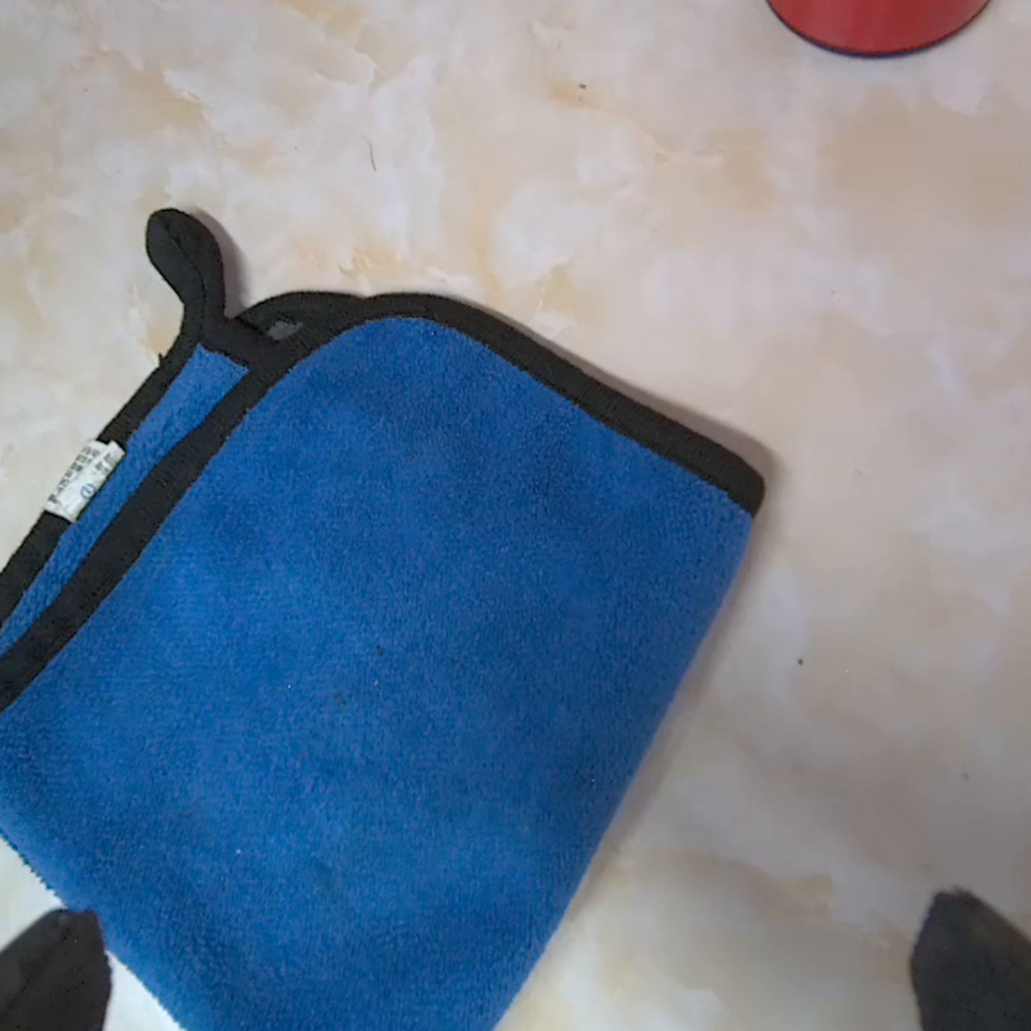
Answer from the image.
* **the soft blue fleece cloth at <316, 757> depth:** 0.198 meters.
* **the soft blue fleece cloth at <316, 757>_width:** 0.170 meters.
